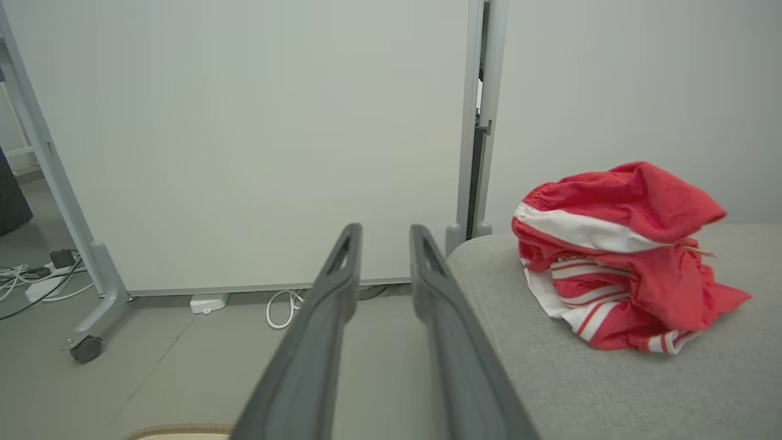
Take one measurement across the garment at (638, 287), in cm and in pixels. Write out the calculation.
Actual span ≈ 16.1 cm
Endpoints: (605, 172), (657, 351)
Span in the image = √((657 − 605)² + (351 − 172)²) = 186 px
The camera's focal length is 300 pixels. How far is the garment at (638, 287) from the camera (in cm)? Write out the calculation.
Depth = focal length × actual span ÷ span in the image = 300 × 16.1 ÷ 186 = 26.0 cm
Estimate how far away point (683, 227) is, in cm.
21.4
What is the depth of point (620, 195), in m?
0.26
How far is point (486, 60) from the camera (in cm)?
62.3
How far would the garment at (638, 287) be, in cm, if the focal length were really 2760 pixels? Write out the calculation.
Depth = focal length × actual span ÷ span in the image = 2760 × 16.1 ÷ 186 = 238.9 cm
